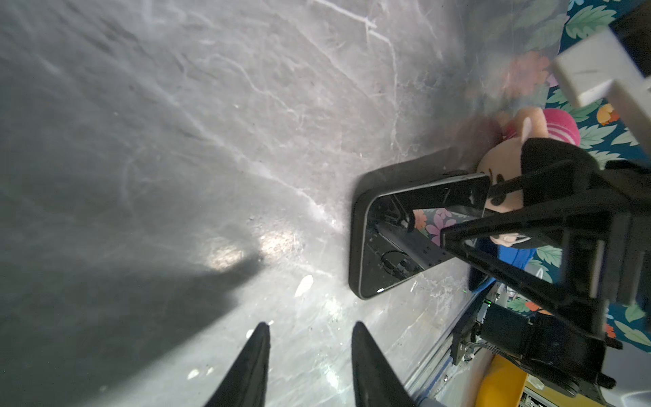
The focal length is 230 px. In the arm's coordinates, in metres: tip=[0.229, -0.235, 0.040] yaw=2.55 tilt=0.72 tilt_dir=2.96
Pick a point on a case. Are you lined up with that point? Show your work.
Case: pixel (355, 247)
Going straight down, the gripper lands at: (271, 299)
Gap right in the image ≈ 0.059 m
Gap up in the image ≈ 0.014 m
Image right, in the arm's axes = (cos(yaw), sin(yaw)) = (cos(2.55), sin(2.55)) = (-0.830, 0.558)
Image up, in the arm's axes = (-sin(yaw), cos(yaw)) = (-0.558, -0.830)
Move = gap right × image right + gap up × image up = 0.059 × (-0.830, 0.558) + 0.014 × (-0.558, -0.830) = (-0.057, 0.021) m
Target = tip + move = (0.229, -0.235) + (-0.057, 0.021) = (0.172, -0.214) m
Distance to move = √((-0.057)² + 0.021²) = 0.061 m
Lined up (within 0.02 m)? 0.061 ≥ 0.02, so no
